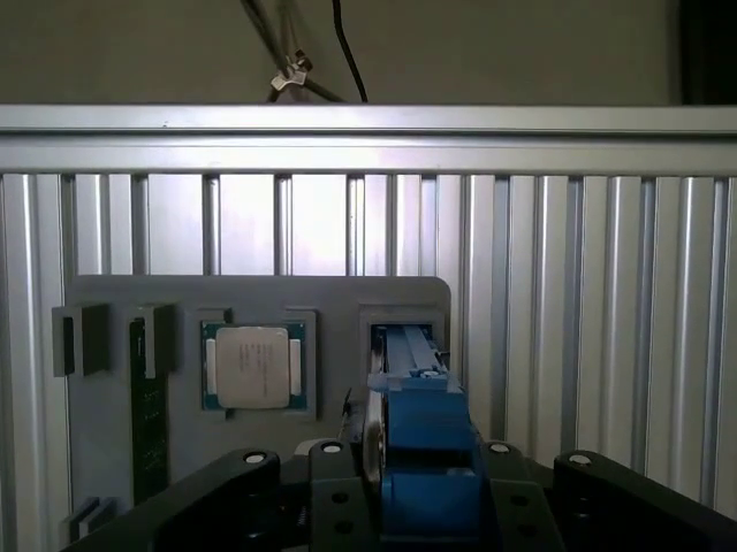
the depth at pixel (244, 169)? 0.248 m
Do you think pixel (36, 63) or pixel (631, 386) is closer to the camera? pixel (631, 386)
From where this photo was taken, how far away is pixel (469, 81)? 1.041 m
